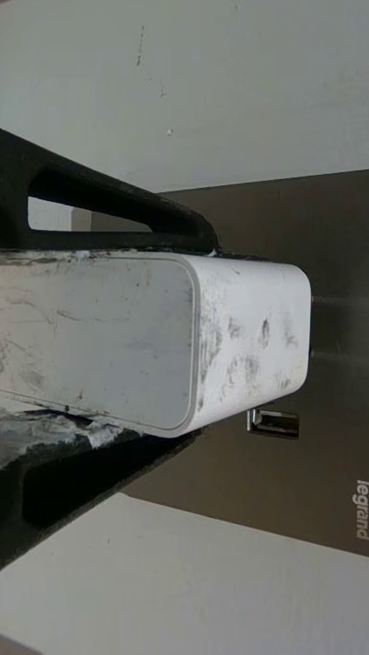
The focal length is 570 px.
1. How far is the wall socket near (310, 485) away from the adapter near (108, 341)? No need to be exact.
6 cm
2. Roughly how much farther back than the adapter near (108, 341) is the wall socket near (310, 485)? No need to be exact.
3 cm
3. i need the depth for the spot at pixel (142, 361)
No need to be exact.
10 cm
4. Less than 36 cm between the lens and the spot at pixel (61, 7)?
Yes
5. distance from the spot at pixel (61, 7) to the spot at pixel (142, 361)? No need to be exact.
14 cm
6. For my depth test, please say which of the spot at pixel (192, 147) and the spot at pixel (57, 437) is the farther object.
The spot at pixel (192, 147)
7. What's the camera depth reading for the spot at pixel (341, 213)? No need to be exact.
13 cm
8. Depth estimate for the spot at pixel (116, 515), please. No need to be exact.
17 cm
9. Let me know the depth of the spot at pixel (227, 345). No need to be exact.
10 cm
